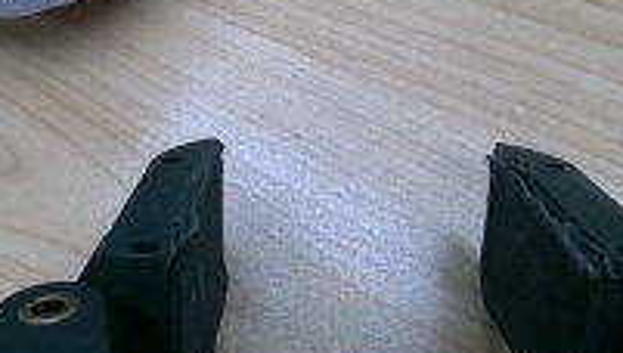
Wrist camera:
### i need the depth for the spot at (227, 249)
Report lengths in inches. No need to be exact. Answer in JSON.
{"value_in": 4}

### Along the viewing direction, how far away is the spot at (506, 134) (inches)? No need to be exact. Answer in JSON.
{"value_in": 5}

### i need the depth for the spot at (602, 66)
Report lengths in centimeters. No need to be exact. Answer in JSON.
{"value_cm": 13}

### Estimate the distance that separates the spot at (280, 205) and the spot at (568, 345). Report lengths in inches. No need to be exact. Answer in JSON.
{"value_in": 2}

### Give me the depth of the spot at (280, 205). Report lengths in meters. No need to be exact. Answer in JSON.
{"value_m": 0.12}

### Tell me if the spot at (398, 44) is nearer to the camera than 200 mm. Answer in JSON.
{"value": true}

